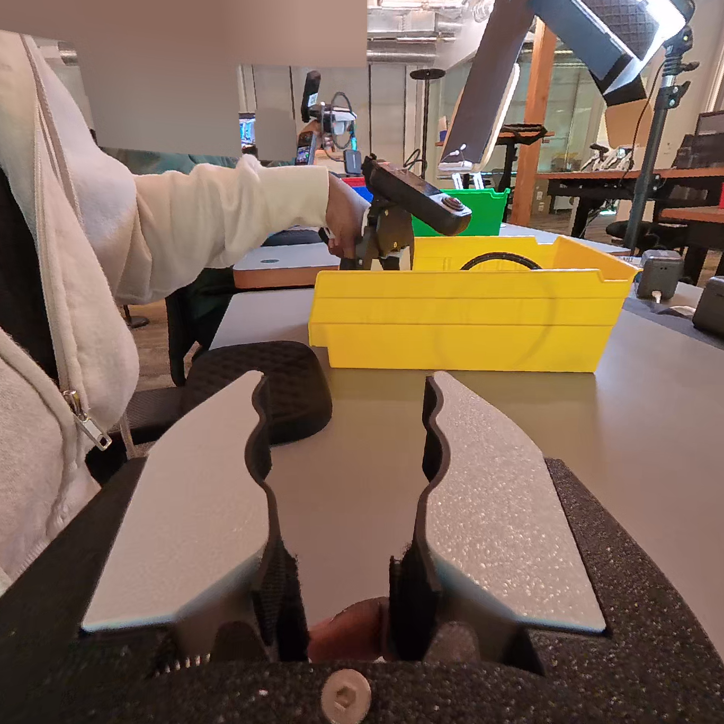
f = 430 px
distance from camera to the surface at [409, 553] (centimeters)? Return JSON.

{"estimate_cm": 21.0}

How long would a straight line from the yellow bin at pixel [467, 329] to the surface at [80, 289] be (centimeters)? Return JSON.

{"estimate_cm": 31.0}

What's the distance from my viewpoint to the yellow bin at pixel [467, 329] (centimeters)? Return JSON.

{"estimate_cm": 41.3}

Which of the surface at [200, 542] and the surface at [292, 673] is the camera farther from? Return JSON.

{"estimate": "surface at [200, 542]"}

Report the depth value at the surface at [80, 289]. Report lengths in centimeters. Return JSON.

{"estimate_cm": 24.6}

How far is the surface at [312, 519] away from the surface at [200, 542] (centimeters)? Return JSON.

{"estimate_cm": 18.6}

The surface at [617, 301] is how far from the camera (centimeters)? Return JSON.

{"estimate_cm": 39.0}

